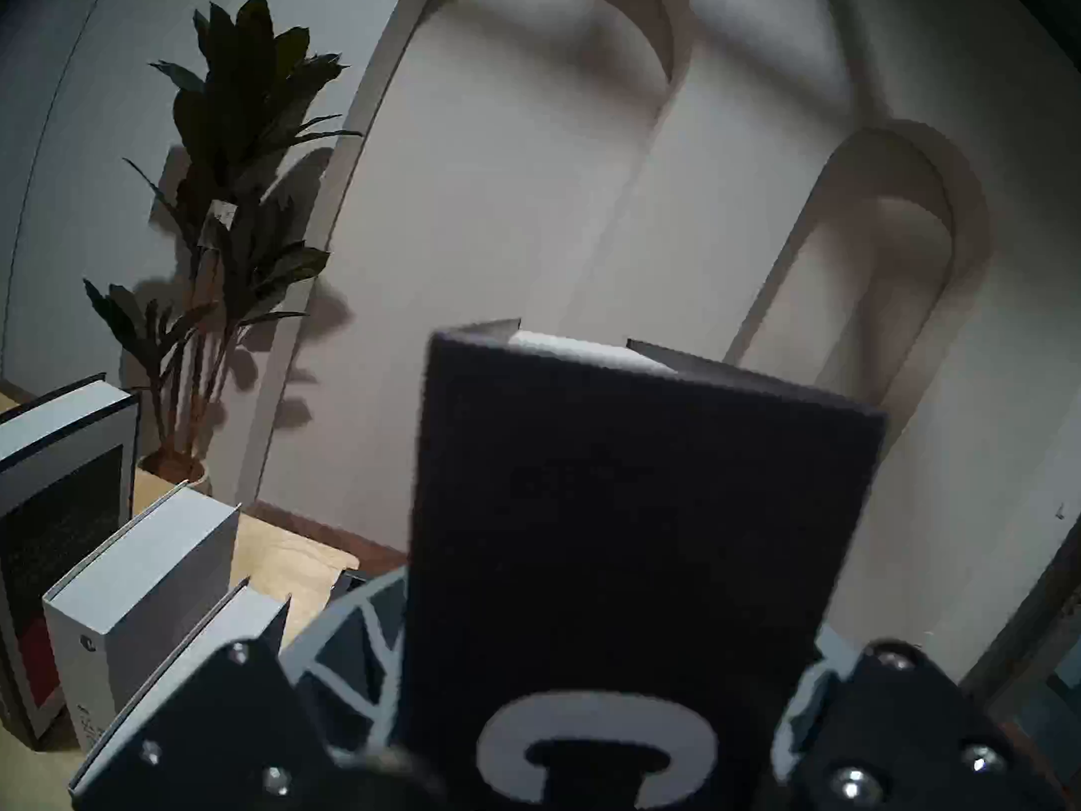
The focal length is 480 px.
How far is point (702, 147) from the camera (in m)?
1.31
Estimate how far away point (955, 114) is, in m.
1.32
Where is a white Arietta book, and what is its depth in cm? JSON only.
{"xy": [134, 598], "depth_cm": 23.4}
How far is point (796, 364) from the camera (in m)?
1.77
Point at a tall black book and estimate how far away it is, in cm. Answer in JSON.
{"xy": [636, 518], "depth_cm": 5.9}
